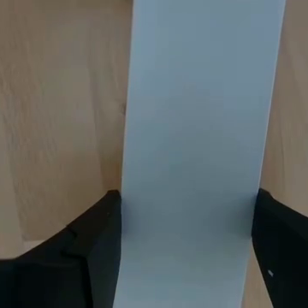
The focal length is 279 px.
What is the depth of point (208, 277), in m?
0.106
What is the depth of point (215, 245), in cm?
10.3
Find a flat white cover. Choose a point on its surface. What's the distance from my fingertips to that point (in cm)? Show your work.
Where the fingertips would meet: at (182, 202), depth ≈ 10.9 cm
Flat white cover: at (202, 111), depth ≈ 9.7 cm
Forward = object depth − fingertip depth = 9.7 − 10.9 = -1.2 cm
Right of the fingertips ≈ 0.6 cm
Down from the fingertips ≈ -3.4 cm
Distance = √(forward² + right² + down²) = √((-1.2)² + 0.6² + (-3.4)²) = 3.7 cm
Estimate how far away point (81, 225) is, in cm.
7.4
